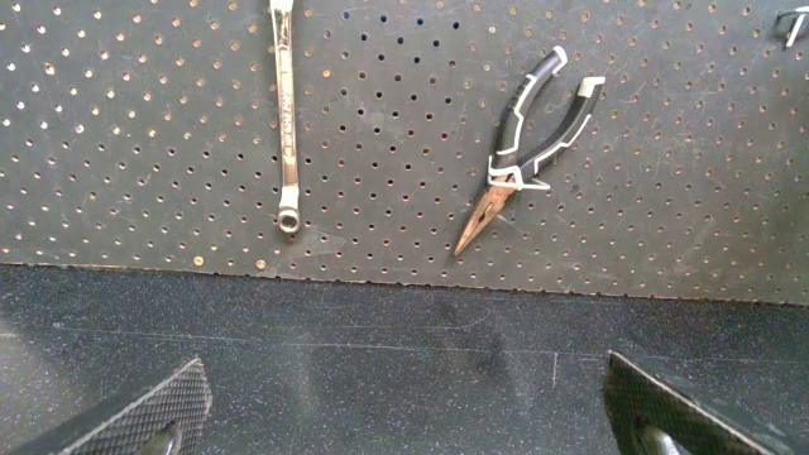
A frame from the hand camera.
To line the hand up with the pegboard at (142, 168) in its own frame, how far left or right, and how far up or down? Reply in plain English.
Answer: The sideways and vertical offset from the gripper's axis to the pegboard at (142, 168) is 21.3 cm to the left and 2.6 cm down.
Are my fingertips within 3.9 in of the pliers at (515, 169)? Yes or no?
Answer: no
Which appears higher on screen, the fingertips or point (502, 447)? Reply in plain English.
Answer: In the shot, the fingertips appear higher than point (502, 447).
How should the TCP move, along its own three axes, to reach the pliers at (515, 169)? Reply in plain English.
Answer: Using the gripper's own axes, the move from the fingertips to the pliers at (515, 169) is 7.5 cm to the right, 2.5 cm down and 23.3 cm forward.
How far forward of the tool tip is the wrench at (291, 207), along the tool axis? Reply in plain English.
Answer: Ignoring sideways offset, the wrench at (291, 207) is ahead of the fingertips along the approach axis by 21.8 cm.
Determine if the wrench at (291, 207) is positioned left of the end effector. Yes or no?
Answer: yes
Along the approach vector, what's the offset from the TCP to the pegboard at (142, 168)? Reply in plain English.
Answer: Counting only the direction the gripper points, the pegboard at (142, 168) is ahead of the jaw tips by 22.1 cm.
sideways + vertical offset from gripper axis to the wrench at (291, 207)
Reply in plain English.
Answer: To center the wrench at (291, 207) on the tool axis, the gripper moves 9.6 cm to the left and 5.5 cm down.
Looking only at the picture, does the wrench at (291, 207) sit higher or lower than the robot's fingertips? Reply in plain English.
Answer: The wrench at (291, 207) is higher in the picture.
